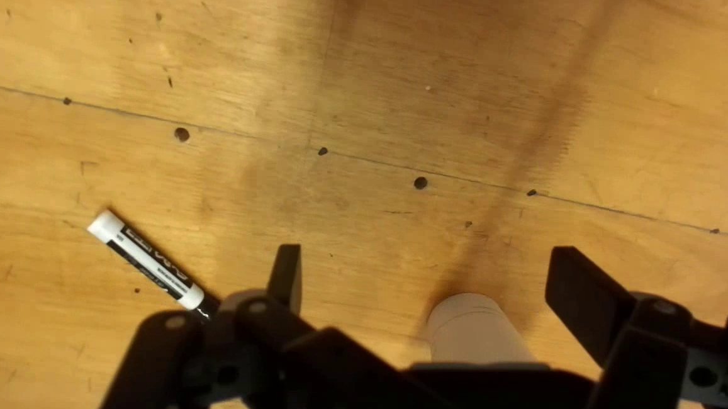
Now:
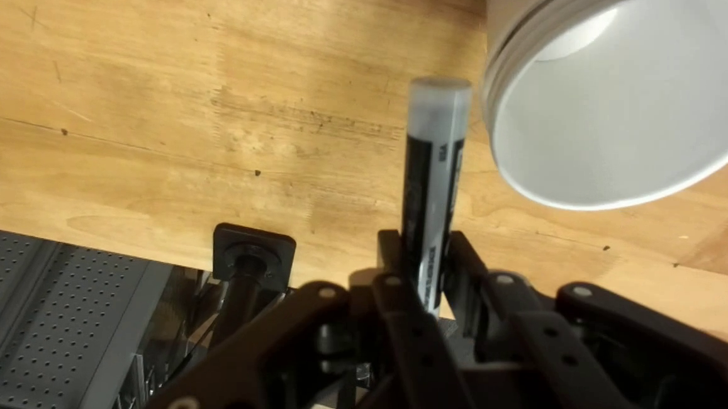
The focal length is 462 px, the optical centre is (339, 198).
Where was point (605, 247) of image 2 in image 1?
out of view
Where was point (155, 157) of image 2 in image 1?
out of view
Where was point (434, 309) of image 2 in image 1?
moved
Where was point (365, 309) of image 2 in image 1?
on the gripper
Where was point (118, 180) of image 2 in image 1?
out of view
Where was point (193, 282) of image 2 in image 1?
out of view
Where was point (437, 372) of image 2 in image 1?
on the gripper
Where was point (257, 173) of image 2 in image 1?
out of view
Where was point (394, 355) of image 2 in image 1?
on the gripper
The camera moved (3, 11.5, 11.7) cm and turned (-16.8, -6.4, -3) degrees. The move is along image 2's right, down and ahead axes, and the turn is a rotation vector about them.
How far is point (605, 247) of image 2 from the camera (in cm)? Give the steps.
In image 1: out of view, so can't triangulate
Estimated depth: about 39.6 cm
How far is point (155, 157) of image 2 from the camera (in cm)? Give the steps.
In image 1: out of view, so can't triangulate
Estimated depth: about 37.5 cm
